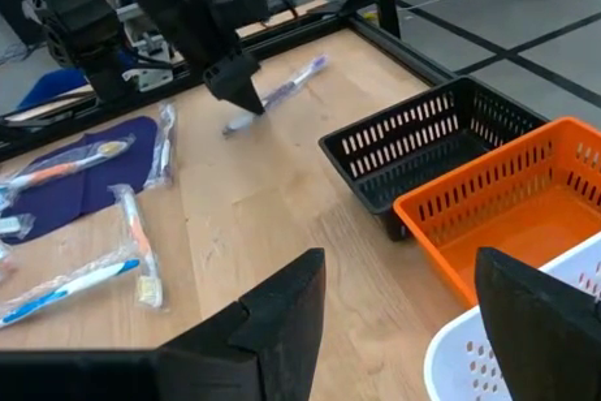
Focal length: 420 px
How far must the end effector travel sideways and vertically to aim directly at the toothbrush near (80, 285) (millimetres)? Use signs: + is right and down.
(-247, +142)
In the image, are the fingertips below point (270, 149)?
yes
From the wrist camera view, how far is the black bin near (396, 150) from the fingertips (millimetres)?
291
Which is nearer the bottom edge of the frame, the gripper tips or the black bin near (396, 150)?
the gripper tips
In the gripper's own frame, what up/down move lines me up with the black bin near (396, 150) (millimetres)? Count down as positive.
+45
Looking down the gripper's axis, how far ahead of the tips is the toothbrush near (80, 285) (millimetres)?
209
